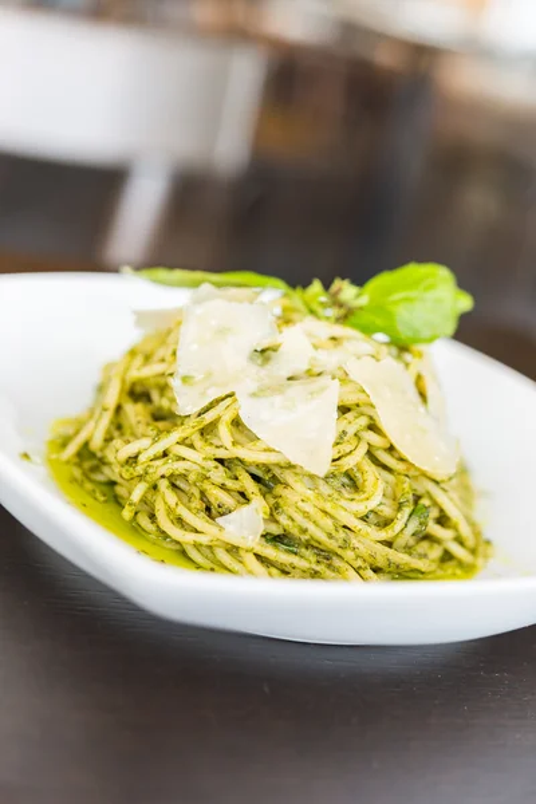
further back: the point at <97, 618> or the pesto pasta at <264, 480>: The pesto pasta at <264, 480>
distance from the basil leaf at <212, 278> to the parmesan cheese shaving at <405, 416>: 7.6 centimeters
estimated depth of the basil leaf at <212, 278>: 46.6 centimeters
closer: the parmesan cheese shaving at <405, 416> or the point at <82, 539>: The point at <82, 539>
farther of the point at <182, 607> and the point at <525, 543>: The point at <525, 543>
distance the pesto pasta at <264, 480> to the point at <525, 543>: 8.4 centimeters
